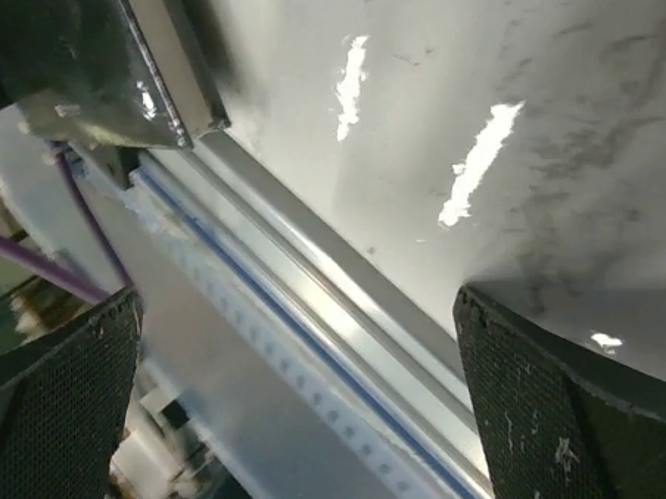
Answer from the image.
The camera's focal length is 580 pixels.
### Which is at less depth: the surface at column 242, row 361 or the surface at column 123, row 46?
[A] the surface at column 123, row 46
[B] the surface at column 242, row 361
[A] the surface at column 123, row 46

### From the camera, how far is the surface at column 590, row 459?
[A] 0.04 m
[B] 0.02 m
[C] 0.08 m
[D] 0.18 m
[C] 0.08 m

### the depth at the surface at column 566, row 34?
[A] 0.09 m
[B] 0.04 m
[A] 0.09 m

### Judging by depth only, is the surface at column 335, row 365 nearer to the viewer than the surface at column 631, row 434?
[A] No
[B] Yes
[A] No

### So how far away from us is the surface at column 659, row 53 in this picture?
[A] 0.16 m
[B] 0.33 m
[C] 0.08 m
[C] 0.08 m

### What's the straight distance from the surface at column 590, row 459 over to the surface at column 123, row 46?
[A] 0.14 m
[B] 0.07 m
[A] 0.14 m

